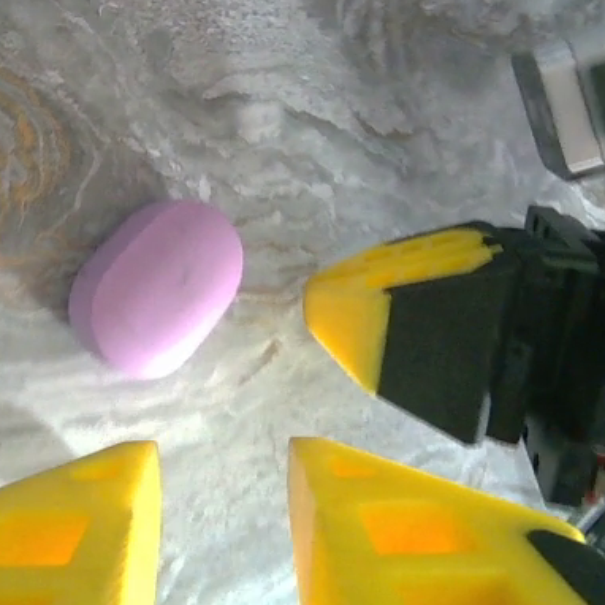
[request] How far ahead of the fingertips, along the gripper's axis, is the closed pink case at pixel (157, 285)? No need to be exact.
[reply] Measured along the approach axis, the fingertips are short of the closed pink case at pixel (157, 285) by 0.09 metres.
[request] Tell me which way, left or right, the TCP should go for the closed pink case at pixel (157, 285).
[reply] To line up with the closed pink case at pixel (157, 285), the gripper must shift left.
